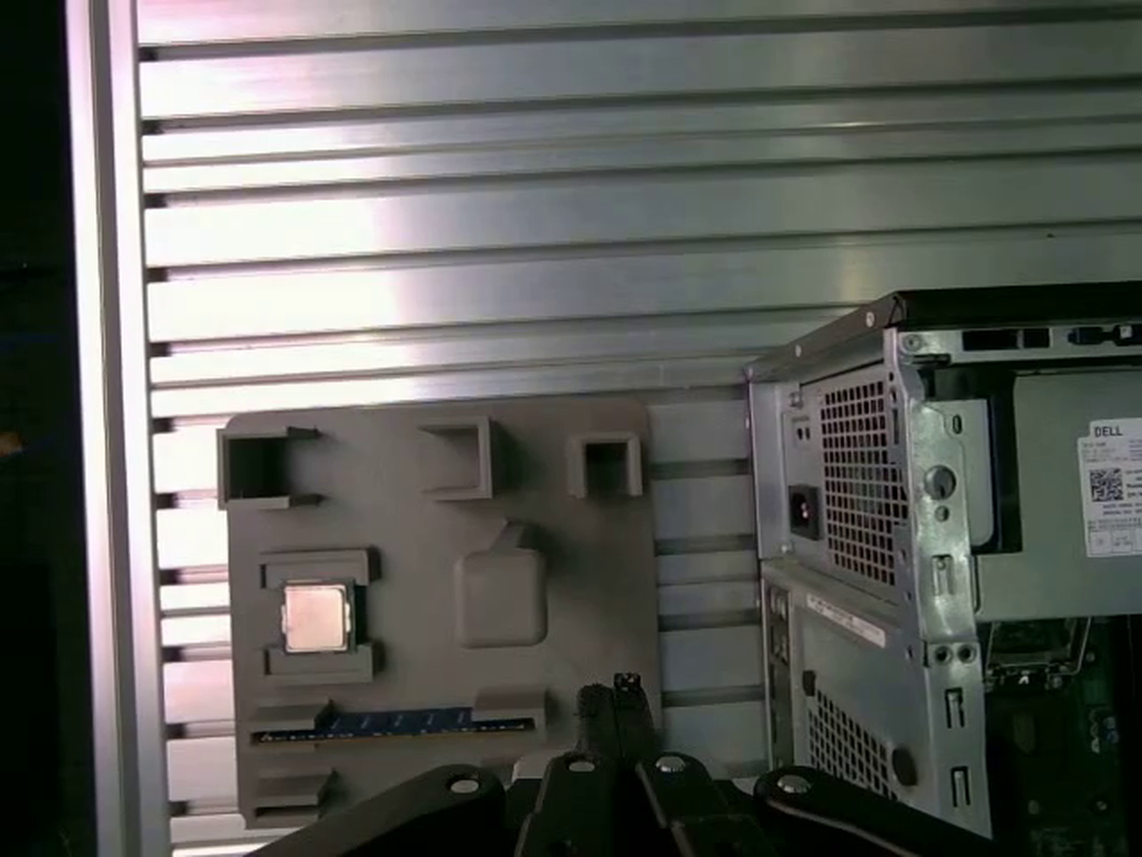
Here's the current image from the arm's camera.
Jaw opening for the cpu? 3.3 centimeters
what's the real distance the cpu seen at column 318, row 616 to the memory stick seen at column 393, row 722 6.4 centimeters
From this vantage point, how far off is the cpu? 34.8 centimeters
